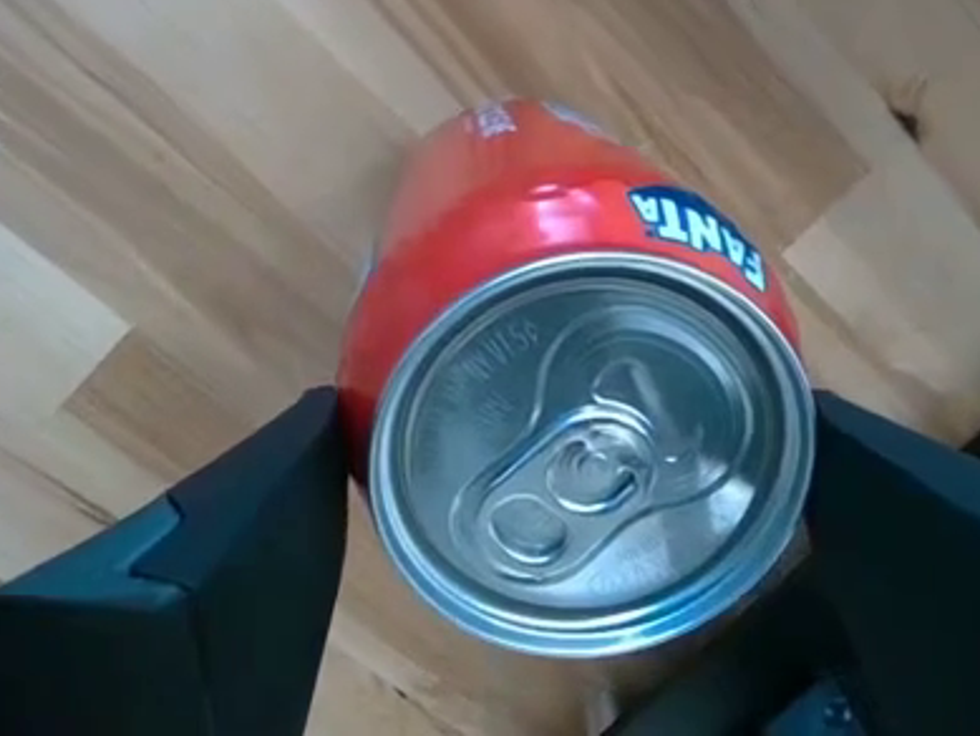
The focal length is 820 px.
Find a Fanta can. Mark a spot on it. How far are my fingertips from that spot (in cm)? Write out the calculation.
Where the fingertips would meet: at (593, 423), depth ≈ 10.9 cm
Fanta can: at (560, 434), depth ≈ 9.6 cm
Forward = object depth - fingertip depth = 9.6 - 10.9 = -1.3 cm
Right of the fingertips ≈ -0.5 cm
Down from the fingertips ≈ -0.1 cm
Straight-line distance = sqrt(forward^2 + right^2 + down^2) = sqrt((-1.3)^2 + (-0.5)^2 + (-0.1)^2) = 1.4 cm
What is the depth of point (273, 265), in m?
0.215
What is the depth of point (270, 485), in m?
0.074
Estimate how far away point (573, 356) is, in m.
0.093
